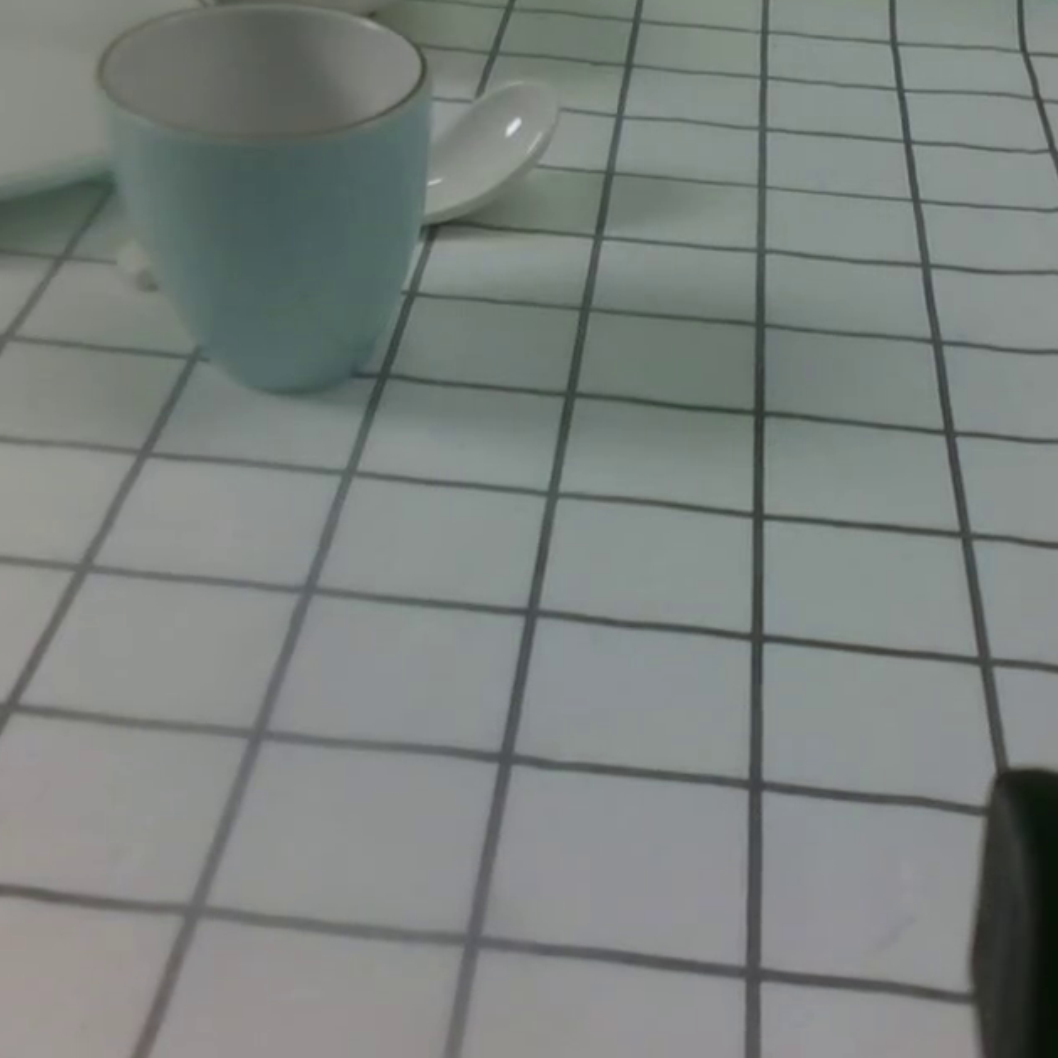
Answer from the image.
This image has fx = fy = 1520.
- Is the cup seen at (269, 96) too wide to fit in the gripper, which opens to 4 centimeters? Yes or no?
- Yes.
- Seen from the wrist camera, is moving the cup seen at (269, 96) toward the spoon seen at (493, 143) a move to the right or to the left?
- Right.
